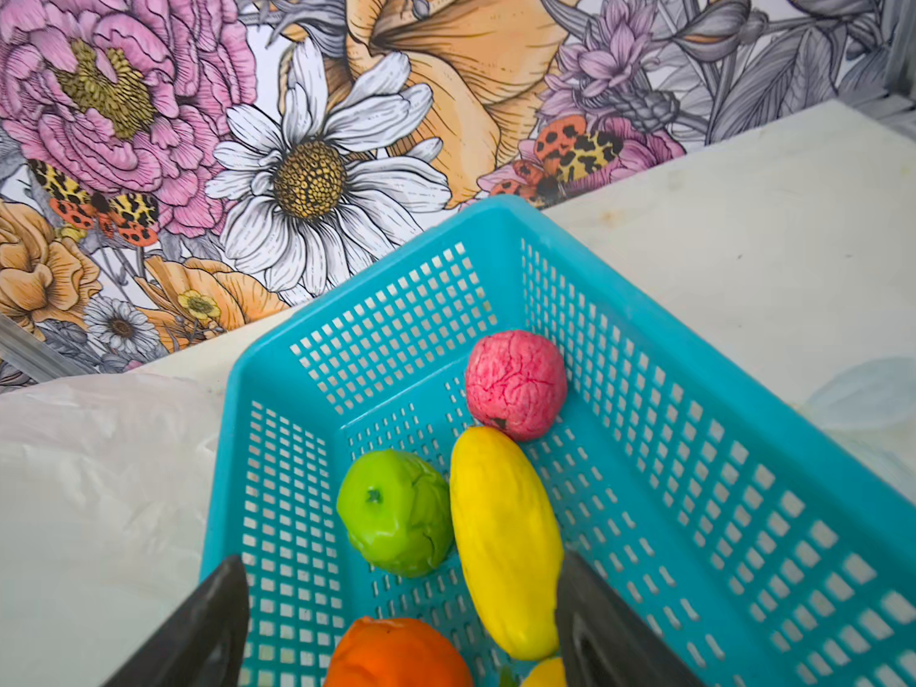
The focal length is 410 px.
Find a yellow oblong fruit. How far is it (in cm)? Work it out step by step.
Pixel: (500, 505)
Opposite edges: (459, 555), (558, 530)
Size in pixels = sqrt((558 - 459)**2 + (555 - 530)**2) = 102 px
Real size ~ 5.2 cm
Distance = focal length * real size / size in pixels = 410 * 5.2 / 102 = 20.9 cm
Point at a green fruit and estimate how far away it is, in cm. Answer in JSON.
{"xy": [394, 494], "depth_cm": 23.5}
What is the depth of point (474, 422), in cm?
32.6
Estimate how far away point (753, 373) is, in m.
0.26
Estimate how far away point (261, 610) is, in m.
0.22
